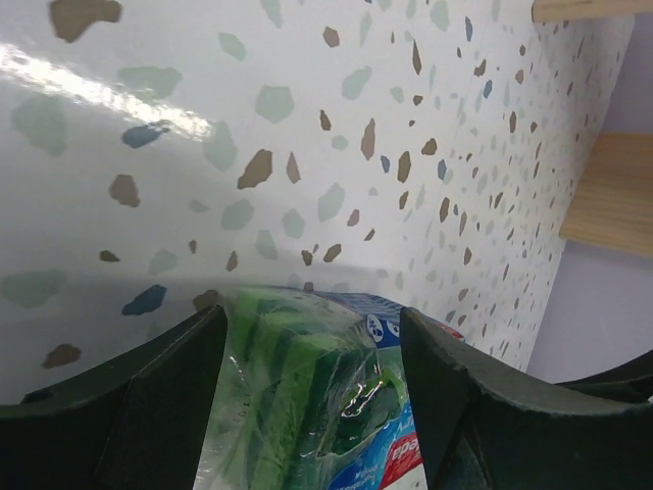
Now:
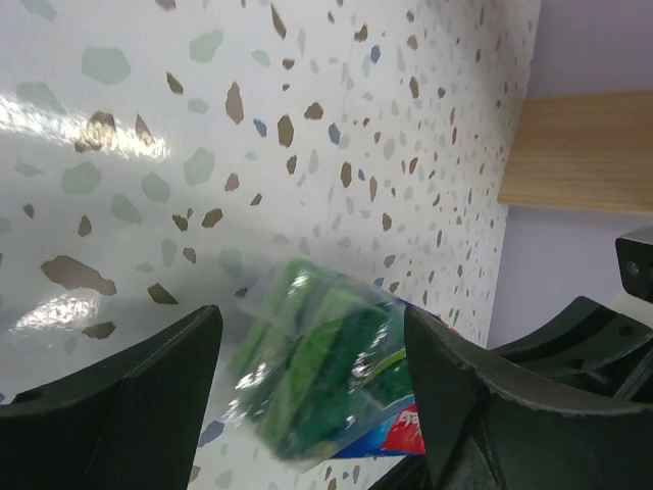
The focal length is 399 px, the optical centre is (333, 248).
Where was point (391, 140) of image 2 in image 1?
[485, 175]
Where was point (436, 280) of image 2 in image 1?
[496, 312]
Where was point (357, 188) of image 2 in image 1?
[450, 223]
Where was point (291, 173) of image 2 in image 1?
[401, 208]
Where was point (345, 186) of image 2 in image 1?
[441, 221]
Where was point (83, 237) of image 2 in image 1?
[229, 272]
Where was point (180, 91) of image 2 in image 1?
[328, 128]
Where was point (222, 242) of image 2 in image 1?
[336, 276]
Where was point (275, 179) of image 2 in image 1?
[388, 214]
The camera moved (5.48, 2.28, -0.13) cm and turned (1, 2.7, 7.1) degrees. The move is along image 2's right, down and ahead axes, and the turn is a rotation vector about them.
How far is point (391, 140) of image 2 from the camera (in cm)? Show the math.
In image 1: (485, 175)
Lens distortion: small
Without the rotation = (485, 175) rotated by (-1, -2.7, -7.1) degrees = (454, 167)
Shift in x = 454 − 391 = 63 px
Pixels from centre = 454 − 333 = 121 px
Depth = (focal length × move right − pixels from centre × move ahead) / shift = (399 × 5.48 − 121 × (-0.13)) / 63 = (2186.52 − (-15.73)) / 63 = 2202.25 / 63 = 35.0 cm
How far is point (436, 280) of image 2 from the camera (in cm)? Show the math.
In image 1: (496, 312)
Lens distortion: small
Without the rotation = (496, 312) rotated by (-1, -2.7, -7.1) degrees = (482, 299)
Shift in x = 482 − 436 = 46 px
Pixels from centre = 482 − 333 = 149 px
Depth = (focal length × move right − pixels from centre × move ahead) / shift = (399 × 5.48 − 149 × (-0.13)) / 46 = (2186.52 − (-19.37)) / 46 = 2205.89 / 46 = 48.0 cm
